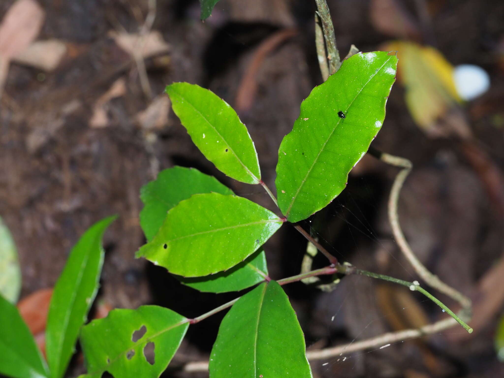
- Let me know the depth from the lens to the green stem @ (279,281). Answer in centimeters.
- 21.1cm
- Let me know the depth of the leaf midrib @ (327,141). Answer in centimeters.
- 19.4cm
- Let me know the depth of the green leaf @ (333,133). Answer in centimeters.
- 19.3cm
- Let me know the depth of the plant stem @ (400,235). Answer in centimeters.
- 26.8cm
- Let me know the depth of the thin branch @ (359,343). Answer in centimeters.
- 28.3cm
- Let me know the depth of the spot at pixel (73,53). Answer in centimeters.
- 41.8cm
